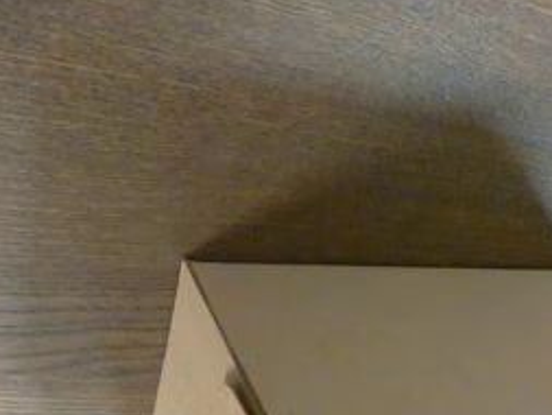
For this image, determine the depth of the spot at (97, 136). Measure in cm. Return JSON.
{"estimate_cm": 22.8}
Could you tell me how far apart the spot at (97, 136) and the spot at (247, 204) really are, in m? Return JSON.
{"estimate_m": 0.061}
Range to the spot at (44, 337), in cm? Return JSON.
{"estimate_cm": 25.2}
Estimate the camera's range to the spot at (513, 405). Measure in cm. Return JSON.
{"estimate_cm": 21.4}
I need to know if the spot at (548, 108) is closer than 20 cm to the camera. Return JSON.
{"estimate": false}
